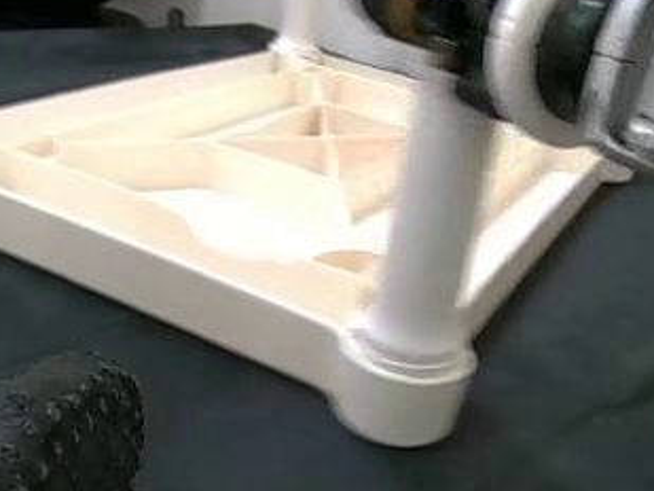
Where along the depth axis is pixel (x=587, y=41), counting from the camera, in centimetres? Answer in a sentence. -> Measured from the camera, pixel (x=587, y=41) is 23.8 centimetres away.
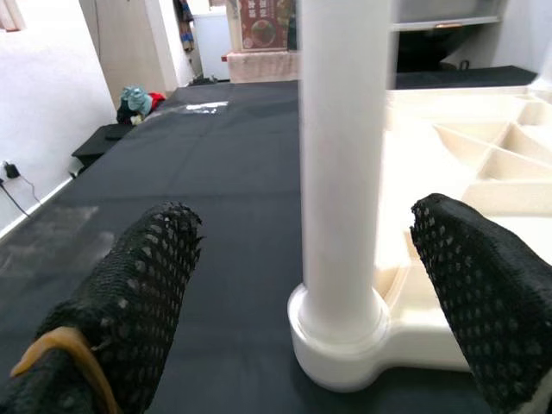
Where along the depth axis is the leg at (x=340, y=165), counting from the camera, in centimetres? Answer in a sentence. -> Measured from the camera, the leg at (x=340, y=165) is 13.9 centimetres away.
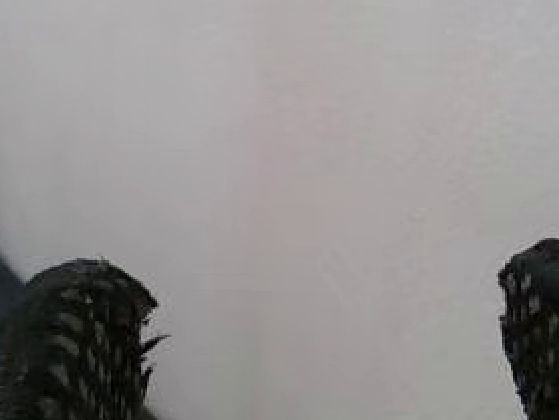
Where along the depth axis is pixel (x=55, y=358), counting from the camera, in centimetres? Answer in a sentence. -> Measured from the camera, pixel (x=55, y=358) is 7.4 centimetres away.
